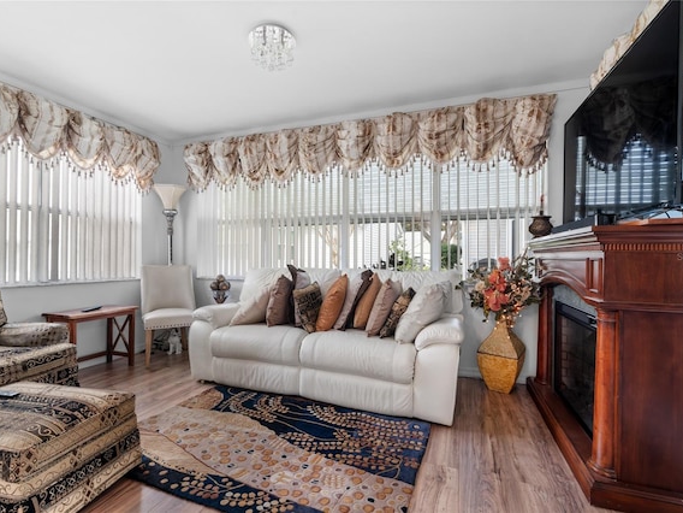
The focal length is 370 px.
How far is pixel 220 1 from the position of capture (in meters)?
1.99

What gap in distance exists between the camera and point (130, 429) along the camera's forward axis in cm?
171

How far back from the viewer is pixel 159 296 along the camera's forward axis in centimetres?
383

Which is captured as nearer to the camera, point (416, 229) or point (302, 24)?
point (302, 24)

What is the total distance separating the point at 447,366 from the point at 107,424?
71.1 inches

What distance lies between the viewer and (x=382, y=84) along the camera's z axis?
300 centimetres

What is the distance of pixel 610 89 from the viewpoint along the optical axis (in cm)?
190

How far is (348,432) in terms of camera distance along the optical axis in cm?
215

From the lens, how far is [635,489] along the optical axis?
149 cm

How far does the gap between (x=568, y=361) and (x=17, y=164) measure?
4420 millimetres

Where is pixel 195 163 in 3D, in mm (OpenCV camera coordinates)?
(-1655, -1054, 4121)

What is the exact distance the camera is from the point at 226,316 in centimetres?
308

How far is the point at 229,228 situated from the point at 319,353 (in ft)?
7.36

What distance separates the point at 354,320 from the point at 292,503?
1406 mm

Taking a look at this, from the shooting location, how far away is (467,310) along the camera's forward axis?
129 inches

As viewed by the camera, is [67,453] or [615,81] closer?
[67,453]

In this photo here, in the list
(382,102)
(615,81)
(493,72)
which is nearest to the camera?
(615,81)

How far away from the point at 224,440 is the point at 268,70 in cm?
237

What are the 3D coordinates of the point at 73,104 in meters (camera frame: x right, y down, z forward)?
(-2.41, -1.37, 3.27)

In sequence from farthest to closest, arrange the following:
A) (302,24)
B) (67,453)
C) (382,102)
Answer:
1. (382,102)
2. (302,24)
3. (67,453)

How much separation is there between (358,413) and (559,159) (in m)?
2.55

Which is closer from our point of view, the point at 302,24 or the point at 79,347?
the point at 302,24

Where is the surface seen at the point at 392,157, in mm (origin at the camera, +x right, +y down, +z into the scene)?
(467, -911, 3376)
